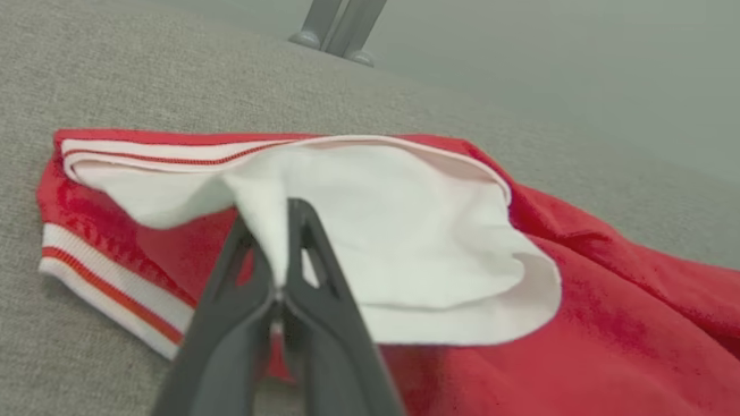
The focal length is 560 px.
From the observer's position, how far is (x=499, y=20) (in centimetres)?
66.5

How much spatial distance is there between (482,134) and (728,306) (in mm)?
143

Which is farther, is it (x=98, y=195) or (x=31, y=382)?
(x=98, y=195)

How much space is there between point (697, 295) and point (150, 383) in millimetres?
221

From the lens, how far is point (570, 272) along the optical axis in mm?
220

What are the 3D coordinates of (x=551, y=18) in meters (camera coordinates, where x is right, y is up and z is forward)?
(0.204, 0.218, 0.674)

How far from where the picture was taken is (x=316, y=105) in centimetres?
28.0

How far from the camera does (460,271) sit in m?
0.168

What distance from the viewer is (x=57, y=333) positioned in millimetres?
139

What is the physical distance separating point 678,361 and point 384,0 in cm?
50.5

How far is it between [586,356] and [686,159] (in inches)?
30.38

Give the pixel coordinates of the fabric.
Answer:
(397, 251)

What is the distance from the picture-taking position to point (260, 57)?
0.299 m

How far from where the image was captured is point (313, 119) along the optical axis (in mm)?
270

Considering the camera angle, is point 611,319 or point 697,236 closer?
point 611,319

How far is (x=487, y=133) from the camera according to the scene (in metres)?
0.347

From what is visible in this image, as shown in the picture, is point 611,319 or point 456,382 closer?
point 456,382

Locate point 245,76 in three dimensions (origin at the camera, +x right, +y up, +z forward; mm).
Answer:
(-63, 67, 275)
